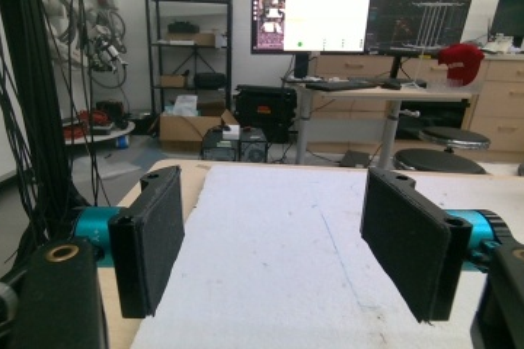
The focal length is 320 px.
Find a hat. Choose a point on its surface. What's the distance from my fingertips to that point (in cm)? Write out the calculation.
Where the fingertips would meet: pixel (270, 195), depth: about 11.4 cm
Hat: pixel (462, 57), depth: about 148.3 cm
Ahead = object depth - fingertip depth = 148.3 - 11.4 = 136.9 cm
Right of the fingertips: about 102.6 cm
Down from the fingertips: about -56.3 cm
Total distance = sqrt(ahead^2 + right^2 + down^2) = sqrt(136.9^2 + 102.6^2 + (-56.3)^2) = 180.1 cm
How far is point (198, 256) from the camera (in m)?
0.255
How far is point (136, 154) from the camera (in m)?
2.541
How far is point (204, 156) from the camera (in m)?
1.554
